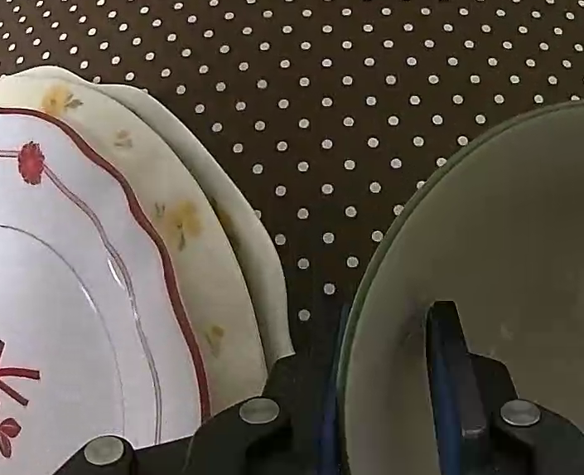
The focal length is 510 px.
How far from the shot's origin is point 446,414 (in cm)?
8.1

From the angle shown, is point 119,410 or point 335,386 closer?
point 335,386

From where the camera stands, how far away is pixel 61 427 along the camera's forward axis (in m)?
0.138

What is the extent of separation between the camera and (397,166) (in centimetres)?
17.2

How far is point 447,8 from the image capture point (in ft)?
0.605

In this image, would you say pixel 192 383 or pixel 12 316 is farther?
pixel 12 316

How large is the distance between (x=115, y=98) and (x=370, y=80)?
9.2 cm

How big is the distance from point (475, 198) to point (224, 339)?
0.219ft

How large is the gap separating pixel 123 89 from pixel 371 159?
0.087m

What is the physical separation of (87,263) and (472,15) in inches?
6.64

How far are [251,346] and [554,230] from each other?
3.05 inches

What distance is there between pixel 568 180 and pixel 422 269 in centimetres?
4.1

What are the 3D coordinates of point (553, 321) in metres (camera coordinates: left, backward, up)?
(-0.065, -0.116, -0.023)

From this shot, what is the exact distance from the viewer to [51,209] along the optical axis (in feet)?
0.446

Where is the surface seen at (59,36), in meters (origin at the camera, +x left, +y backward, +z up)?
(0.111, -0.205, 0.087)

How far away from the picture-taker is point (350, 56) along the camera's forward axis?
18.4cm

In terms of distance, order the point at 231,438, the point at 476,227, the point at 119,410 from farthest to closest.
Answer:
the point at 119,410
the point at 476,227
the point at 231,438

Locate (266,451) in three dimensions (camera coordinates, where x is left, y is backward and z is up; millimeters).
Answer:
(5, -77, -34)

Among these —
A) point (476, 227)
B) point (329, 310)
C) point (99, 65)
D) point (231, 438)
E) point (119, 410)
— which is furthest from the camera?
point (99, 65)

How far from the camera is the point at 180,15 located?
198mm

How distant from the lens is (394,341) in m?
0.096

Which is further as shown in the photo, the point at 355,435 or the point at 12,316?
the point at 12,316

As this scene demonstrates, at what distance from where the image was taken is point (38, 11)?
8.32 inches
